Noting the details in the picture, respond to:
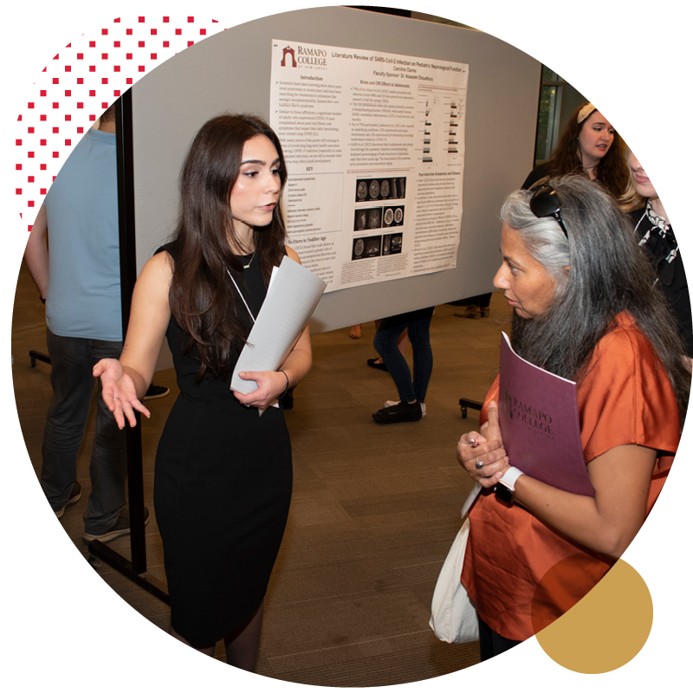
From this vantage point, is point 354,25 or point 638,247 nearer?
point 638,247

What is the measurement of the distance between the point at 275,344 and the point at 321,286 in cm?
18

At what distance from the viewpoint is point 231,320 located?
4.89 ft

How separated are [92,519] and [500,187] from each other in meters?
2.68

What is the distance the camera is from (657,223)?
6.28ft

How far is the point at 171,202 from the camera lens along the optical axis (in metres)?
2.04

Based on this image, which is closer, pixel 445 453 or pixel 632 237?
pixel 632 237

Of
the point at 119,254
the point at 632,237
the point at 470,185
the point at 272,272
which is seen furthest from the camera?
the point at 470,185

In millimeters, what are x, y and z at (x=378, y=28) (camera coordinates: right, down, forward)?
(128, -1284, 2600)

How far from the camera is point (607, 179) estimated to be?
2.81 meters

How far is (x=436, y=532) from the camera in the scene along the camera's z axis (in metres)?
2.96

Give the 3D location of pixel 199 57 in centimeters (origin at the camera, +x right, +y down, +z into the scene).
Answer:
(-45, -89, 199)

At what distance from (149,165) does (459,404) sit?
3102 millimetres

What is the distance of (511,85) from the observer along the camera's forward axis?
3.47m

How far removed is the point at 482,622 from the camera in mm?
1418

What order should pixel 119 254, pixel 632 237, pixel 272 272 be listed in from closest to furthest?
pixel 632 237, pixel 272 272, pixel 119 254

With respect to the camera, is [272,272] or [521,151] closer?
[272,272]

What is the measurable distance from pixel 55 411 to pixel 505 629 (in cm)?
170

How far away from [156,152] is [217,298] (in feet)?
2.49

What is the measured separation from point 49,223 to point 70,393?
0.67m

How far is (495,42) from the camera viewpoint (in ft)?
10.8

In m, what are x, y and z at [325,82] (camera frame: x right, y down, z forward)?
(-0.08, -1.00, 2.45)

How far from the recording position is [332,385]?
193 inches
